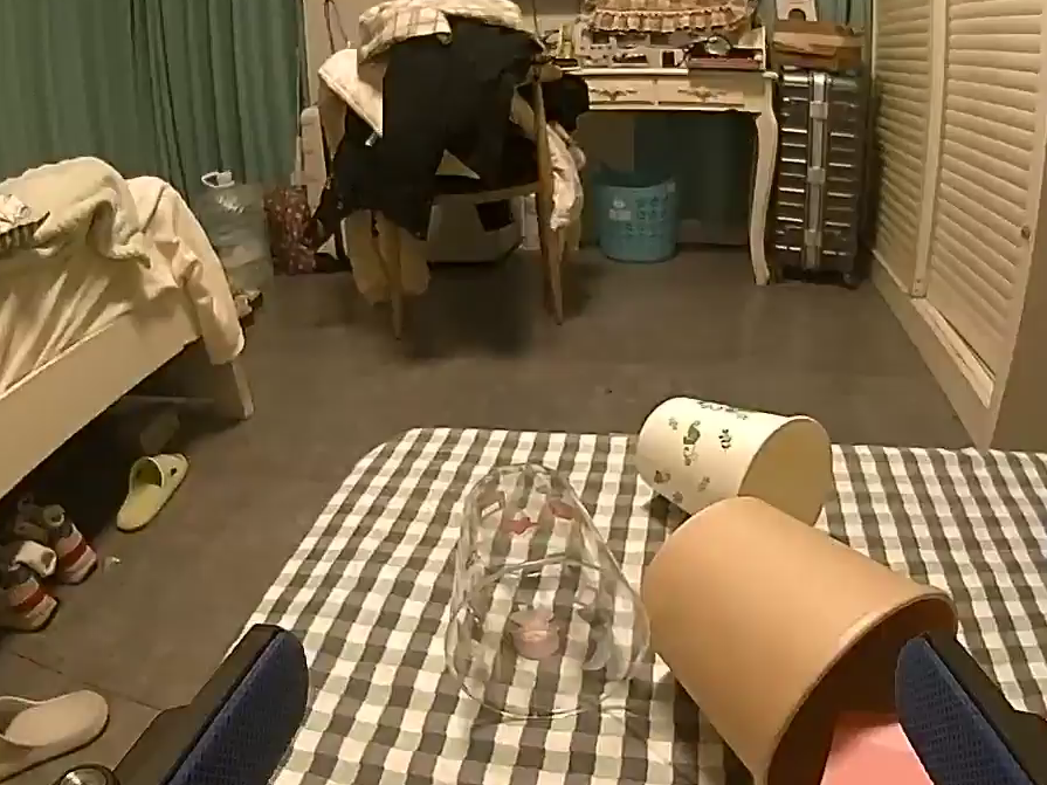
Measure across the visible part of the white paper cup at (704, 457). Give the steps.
Actual span ≈ 10.2 cm
Opposite edges: (635, 446), (831, 478)
Span in pixels = √((831 - 635)² + (478 - 446)²) = 199 px
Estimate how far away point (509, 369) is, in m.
1.79
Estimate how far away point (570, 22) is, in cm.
235.1
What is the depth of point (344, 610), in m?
0.31
